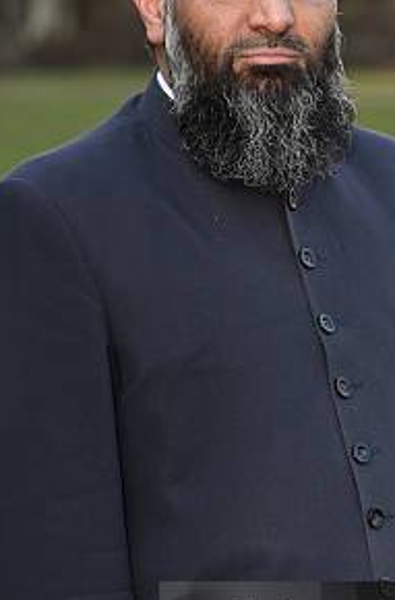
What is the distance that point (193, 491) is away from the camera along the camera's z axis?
274 cm

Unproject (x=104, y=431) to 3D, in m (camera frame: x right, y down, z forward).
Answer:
(-0.11, 0.15, 2.71)

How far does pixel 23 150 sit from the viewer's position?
25337 millimetres

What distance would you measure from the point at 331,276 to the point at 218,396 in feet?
0.83

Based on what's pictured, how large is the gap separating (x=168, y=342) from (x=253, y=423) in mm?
140

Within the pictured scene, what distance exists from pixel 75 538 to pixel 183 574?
144mm

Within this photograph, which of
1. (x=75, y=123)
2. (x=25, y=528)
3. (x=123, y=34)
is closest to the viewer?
(x=25, y=528)

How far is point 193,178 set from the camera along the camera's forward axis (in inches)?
116

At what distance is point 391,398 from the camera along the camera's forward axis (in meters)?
2.87

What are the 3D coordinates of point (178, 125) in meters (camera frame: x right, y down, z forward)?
(-0.02, -0.22, 2.94)

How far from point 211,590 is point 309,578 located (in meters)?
0.12

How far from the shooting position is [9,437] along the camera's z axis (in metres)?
2.68

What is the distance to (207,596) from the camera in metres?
2.75

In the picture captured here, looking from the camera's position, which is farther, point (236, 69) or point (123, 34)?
point (123, 34)

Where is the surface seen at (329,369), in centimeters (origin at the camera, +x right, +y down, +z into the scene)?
(16, 8, 283)

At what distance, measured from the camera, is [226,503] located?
8.99 ft

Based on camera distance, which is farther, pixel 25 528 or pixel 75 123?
pixel 75 123

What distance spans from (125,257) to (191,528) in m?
0.34

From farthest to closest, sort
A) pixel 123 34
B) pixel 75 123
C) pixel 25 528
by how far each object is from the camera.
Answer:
pixel 123 34
pixel 75 123
pixel 25 528

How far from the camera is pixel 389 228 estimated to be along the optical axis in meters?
3.02

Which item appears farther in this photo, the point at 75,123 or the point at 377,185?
the point at 75,123

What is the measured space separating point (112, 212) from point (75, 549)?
42 centimetres

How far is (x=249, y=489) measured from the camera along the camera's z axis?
9.01ft
